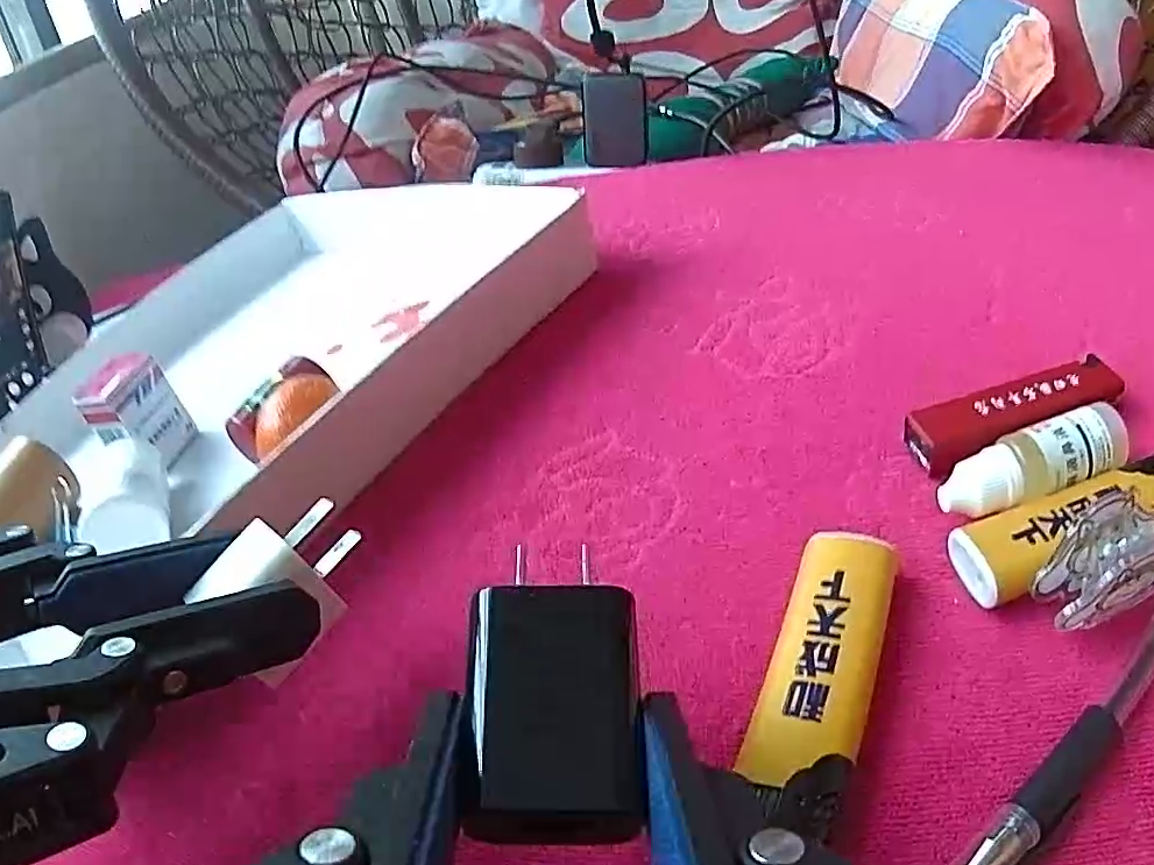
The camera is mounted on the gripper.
width (the black charger at pixel 556,707) - 2.7 centimeters.
range to the pink desk at pixel 792,297 - 26.0 centimeters.
